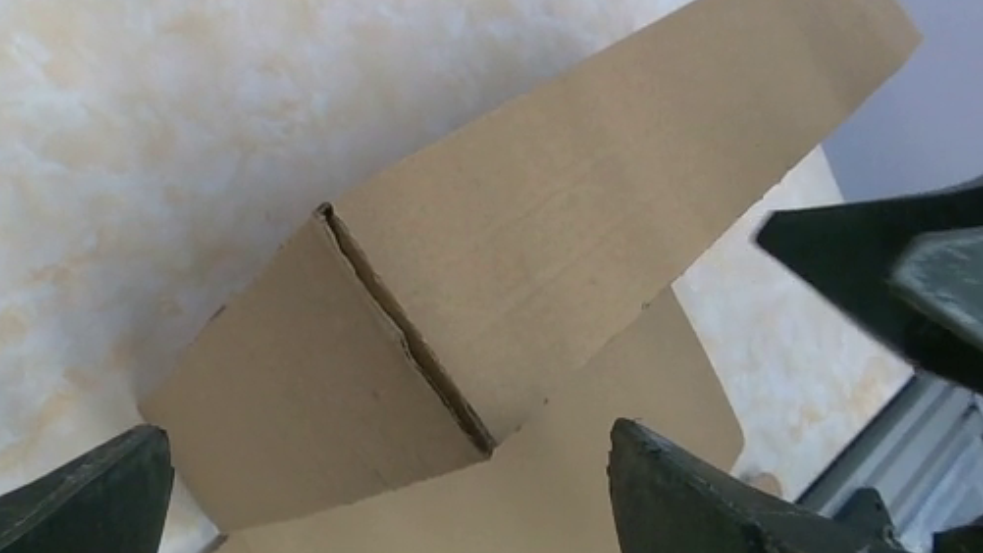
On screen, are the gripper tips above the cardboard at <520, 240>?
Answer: No.
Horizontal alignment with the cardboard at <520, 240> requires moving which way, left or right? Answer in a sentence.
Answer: Horizontally, the cardboard at <520, 240> is offset from the gripper to the right.
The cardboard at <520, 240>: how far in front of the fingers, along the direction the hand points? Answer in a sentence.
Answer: In the pointing direction, the distance still to close between the jaws and the cardboard at <520, 240> is 4.5 cm.
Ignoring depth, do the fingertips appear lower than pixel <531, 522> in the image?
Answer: No.
